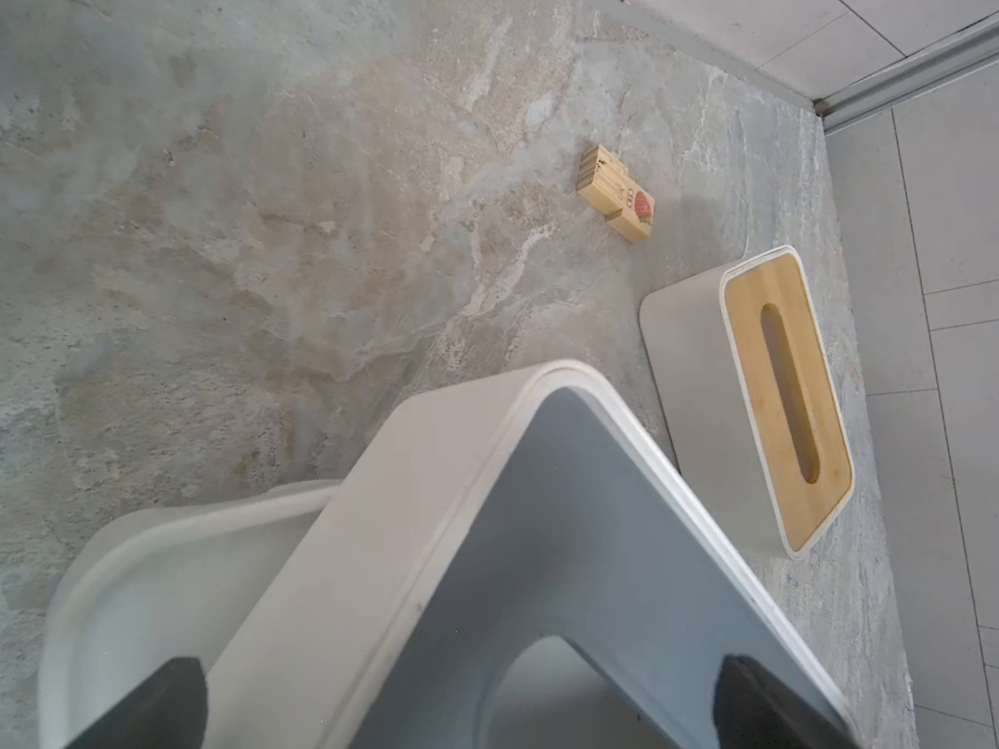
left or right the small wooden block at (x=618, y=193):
right
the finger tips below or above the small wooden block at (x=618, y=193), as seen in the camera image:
below
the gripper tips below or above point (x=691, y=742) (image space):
above
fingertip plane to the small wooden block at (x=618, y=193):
29.8 centimeters
